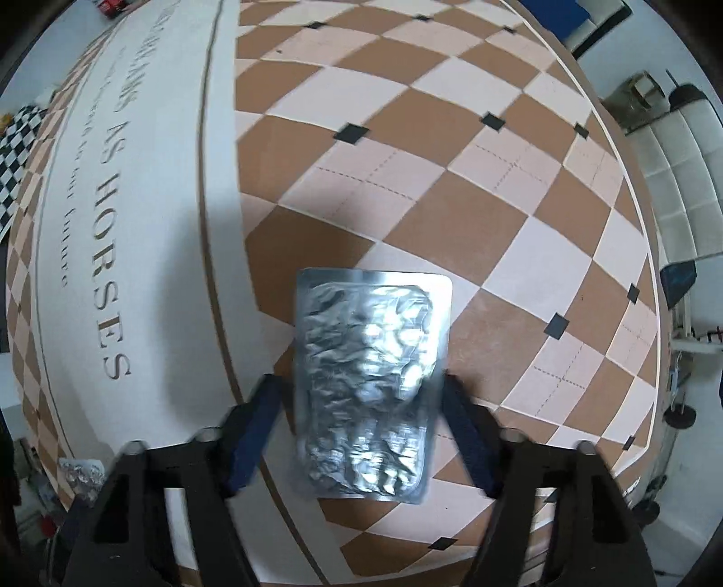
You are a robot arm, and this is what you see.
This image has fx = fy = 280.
How far from the large pack at (368, 384) is the point at (551, 147)?
A: 28.5 cm B: 16.2 cm
Answer:
B
Quick one: depth of the large pack at (368, 384)?
A: 10.9 cm B: 20.4 cm C: 71.0 cm D: 38.1 cm
Answer:
A
What's the depth of the point at (292, 80) in this frame?
A: 11.1 cm B: 20.0 cm C: 35.9 cm D: 6.2 cm
Answer:
A
What's the as-the-crow-flies distance from the point at (292, 80) to the point at (136, 284)?
A: 22.2 cm B: 13.9 cm C: 35.5 cm
Answer:
B
The point at (250, 271) is how far from the camera?
A: 5.6 cm B: 11.4 cm
Answer:
B
